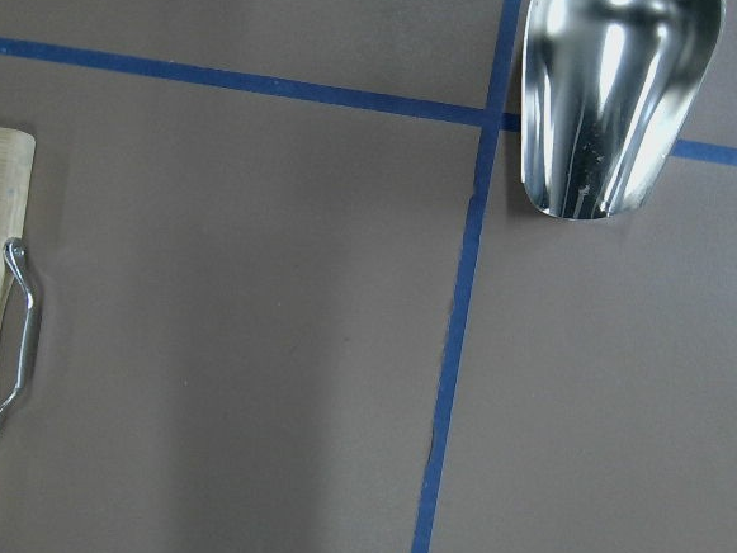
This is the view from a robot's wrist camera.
Tell me the distance from the viewpoint to point (702, 322). 13.3 inches
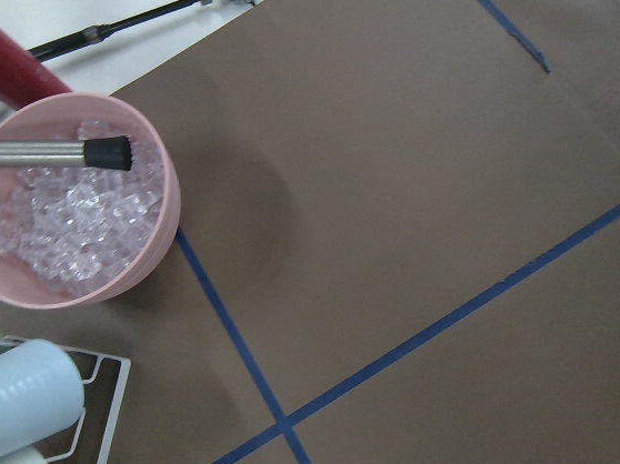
Tell me the distance from the viewpoint to point (576, 179). 18.6 inches
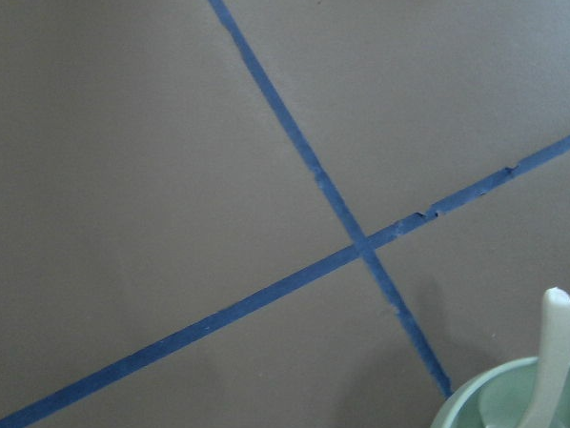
Tell me the distance from the viewpoint to point (193, 263). 11.0 inches
